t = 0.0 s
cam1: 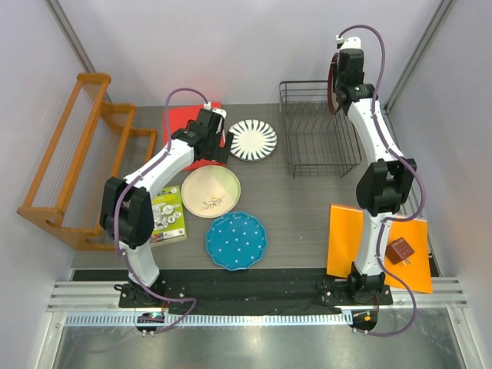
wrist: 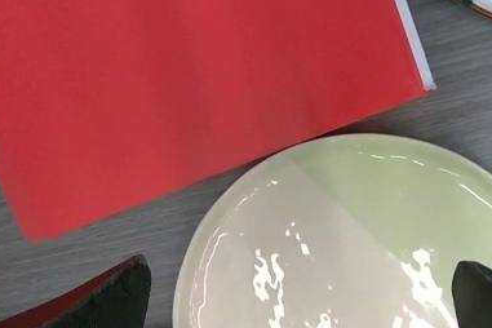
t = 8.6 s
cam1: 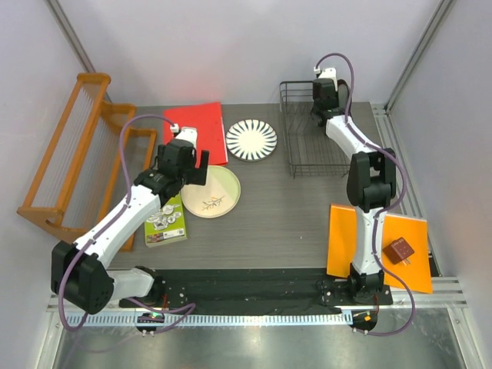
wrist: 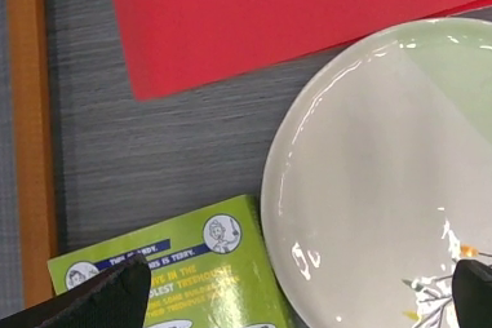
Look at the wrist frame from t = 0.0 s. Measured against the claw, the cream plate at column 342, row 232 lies right.
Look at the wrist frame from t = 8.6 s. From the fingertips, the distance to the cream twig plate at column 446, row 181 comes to 6.6 inches.
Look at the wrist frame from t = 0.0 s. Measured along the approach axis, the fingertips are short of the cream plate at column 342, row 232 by 3.1 inches.
